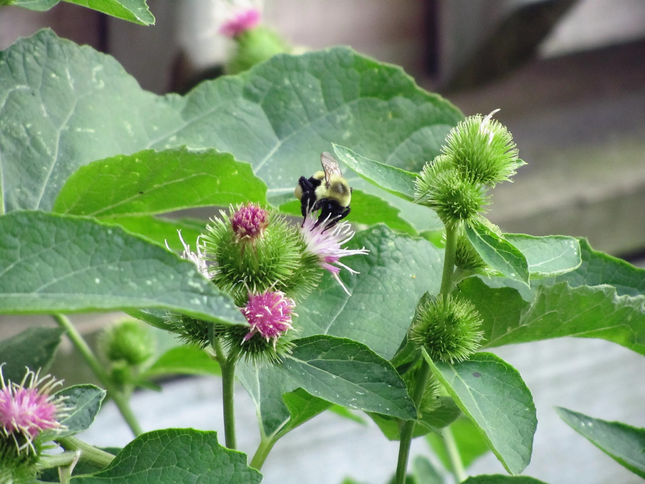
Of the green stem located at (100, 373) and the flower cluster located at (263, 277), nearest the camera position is the flower cluster.
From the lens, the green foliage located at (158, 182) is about 25 cm away.
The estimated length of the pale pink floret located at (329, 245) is 2 cm.
